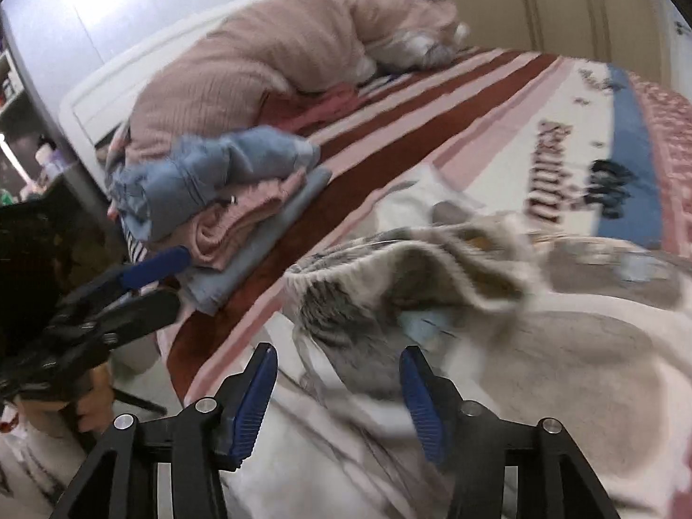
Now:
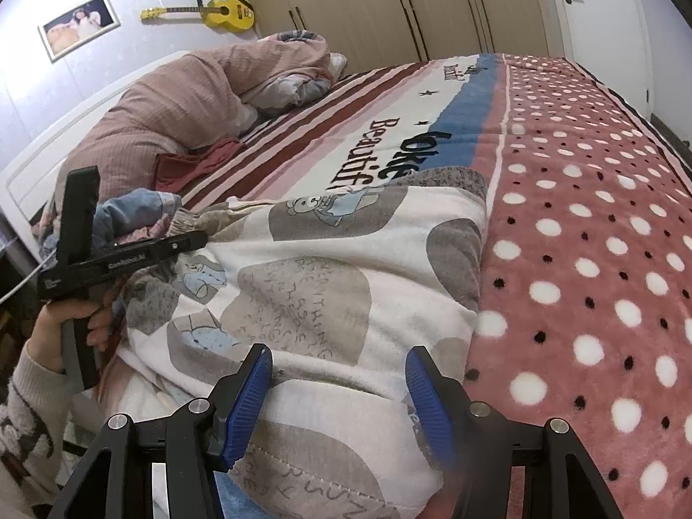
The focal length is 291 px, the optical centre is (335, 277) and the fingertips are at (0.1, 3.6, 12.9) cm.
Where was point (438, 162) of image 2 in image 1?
[639, 213]
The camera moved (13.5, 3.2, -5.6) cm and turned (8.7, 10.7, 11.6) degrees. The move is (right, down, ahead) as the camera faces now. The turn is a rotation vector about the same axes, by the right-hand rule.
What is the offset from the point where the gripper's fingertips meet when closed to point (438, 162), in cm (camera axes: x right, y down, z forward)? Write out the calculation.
Same point in image 1: (639, 213)
Lens distortion: too large to triangulate
Depth by eye: about 28.3 cm
Right of the camera: about 11.2 cm
Down from the camera: about -12.4 cm
Offset = (right, down, depth) - fingertips = (11.2, -12.4, 28.3) - (0.1, 3.6, 12.9) = (11.1, -16.0, 15.4) cm
Between the fingers? no
